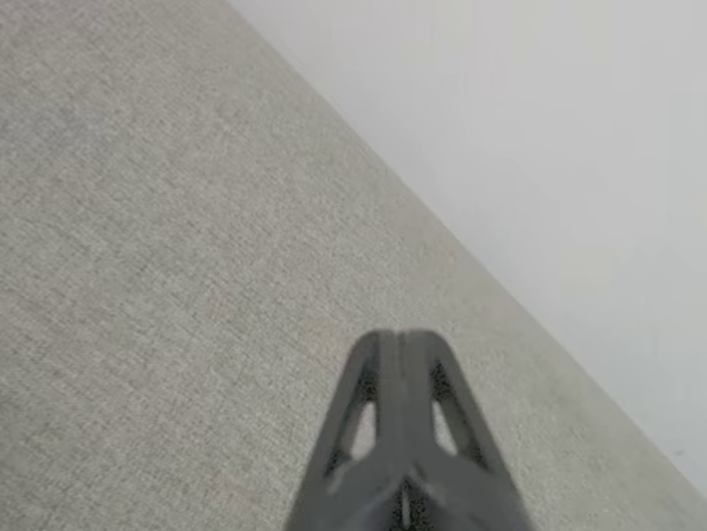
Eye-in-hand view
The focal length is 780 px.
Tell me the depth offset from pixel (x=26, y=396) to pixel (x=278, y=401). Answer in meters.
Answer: 0.063 metres
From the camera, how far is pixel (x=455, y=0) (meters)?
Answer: 0.594 metres
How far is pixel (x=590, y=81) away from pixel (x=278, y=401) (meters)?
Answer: 0.453 metres
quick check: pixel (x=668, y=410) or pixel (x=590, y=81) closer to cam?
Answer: pixel (x=590, y=81)
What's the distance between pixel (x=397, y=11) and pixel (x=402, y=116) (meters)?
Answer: 0.088 metres
